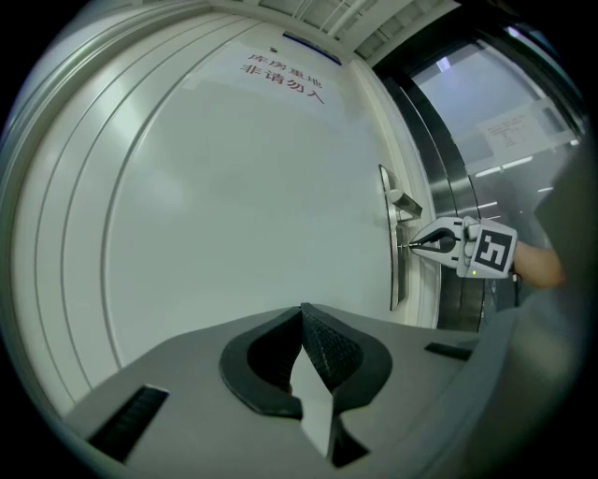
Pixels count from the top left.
[request] Can you tell if the spot at (403,232) is closer to the camera than the spot at (180,278)?
[reply] No
[request] Report the depth value at the spot at (314,243).
[reply] 17.7 centimeters
[request] Tell me the distance from the camera to the spot at (236,115).
[reply] 14.4 centimeters
[request] I'm wondering how far the spot at (219,232) is from the spot at (220,238).
[reply] 0.6 centimeters
[request] Let me check the distance from the spot at (238,140) to the spot at (314,243).
[reply] 16.0 centimeters
[request] How far from the spot at (403,232) is the spot at (180,278)?
[reply] 39.3 centimeters
[request] Camera-to-spot at (238,140) range?
[reply] 14.3 centimeters
